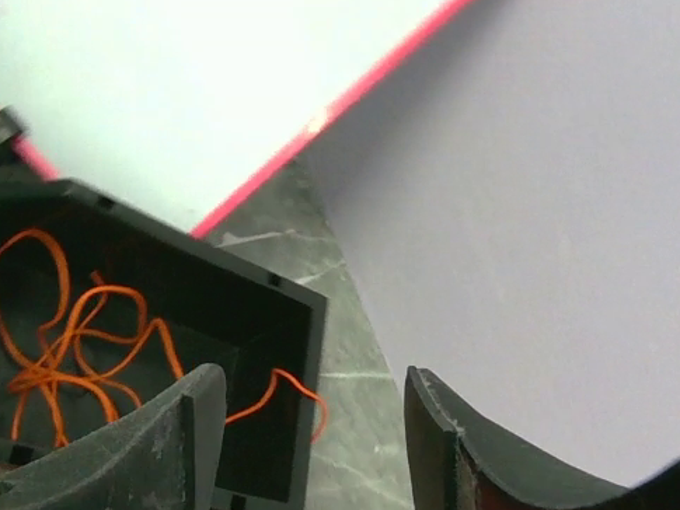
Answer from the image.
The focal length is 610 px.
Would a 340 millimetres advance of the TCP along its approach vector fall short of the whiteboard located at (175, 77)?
Nope
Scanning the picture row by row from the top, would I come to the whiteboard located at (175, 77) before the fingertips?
Yep
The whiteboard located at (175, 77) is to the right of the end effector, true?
Nope
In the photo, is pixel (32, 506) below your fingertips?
Yep
